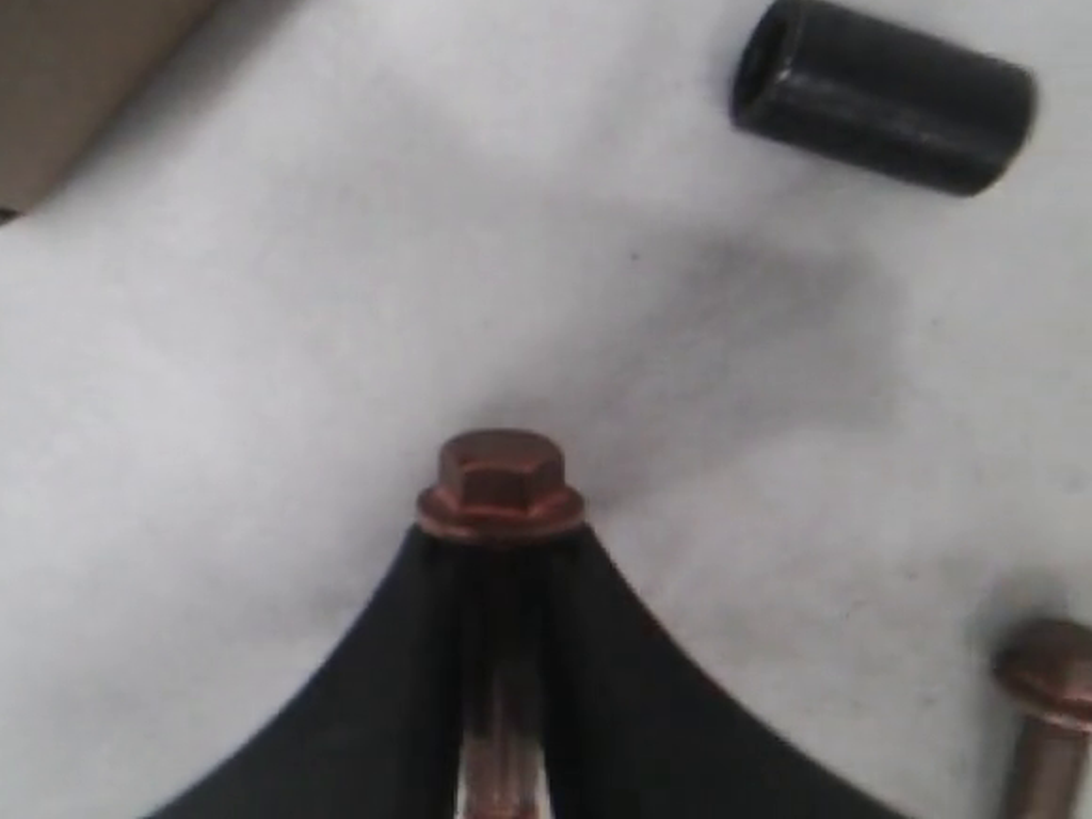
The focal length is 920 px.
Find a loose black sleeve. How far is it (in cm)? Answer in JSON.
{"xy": [883, 64], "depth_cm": 12.1}
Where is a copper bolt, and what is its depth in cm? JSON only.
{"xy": [501, 486], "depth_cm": 11.3}
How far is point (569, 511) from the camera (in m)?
0.11
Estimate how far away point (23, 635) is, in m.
0.13
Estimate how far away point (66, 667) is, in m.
0.14
